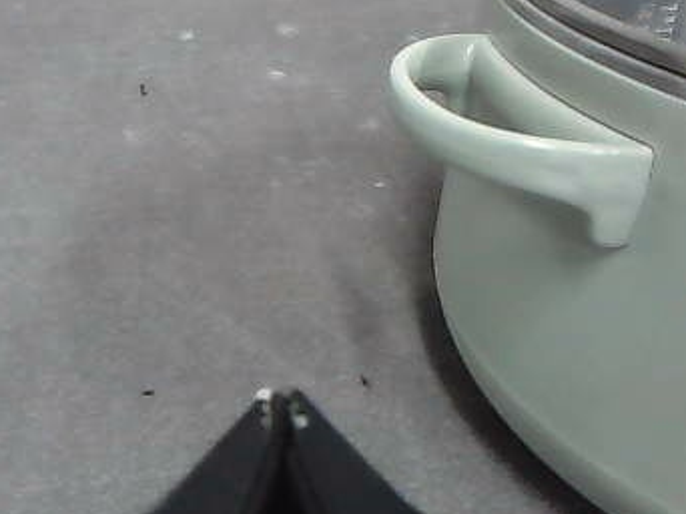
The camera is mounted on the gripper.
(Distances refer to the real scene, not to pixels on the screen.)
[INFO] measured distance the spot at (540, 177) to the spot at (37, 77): 38.6 centimeters
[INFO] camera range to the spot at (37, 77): 50.5 centimeters
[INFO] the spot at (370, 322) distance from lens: 33.6 centimeters
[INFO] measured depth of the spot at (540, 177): 19.7 centimeters
